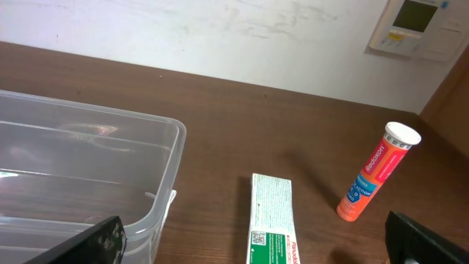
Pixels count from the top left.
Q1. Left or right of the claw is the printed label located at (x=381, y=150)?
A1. right

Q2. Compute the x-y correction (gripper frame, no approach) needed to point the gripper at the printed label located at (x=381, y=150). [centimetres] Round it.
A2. 14 centimetres to the right and 5 centimetres down

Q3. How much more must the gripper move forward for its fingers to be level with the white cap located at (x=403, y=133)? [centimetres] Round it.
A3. 16 centimetres

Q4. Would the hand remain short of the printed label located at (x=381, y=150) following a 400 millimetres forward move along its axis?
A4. no

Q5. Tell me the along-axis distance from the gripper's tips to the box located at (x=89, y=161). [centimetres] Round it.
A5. 17 centimetres

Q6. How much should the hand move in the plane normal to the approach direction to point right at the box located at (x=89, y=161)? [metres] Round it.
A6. 0.18 metres to the left and 0.07 metres down

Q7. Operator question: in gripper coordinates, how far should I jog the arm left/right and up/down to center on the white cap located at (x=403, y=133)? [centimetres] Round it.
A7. 16 centimetres to the right and 3 centimetres down

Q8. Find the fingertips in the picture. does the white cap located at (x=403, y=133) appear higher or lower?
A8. higher

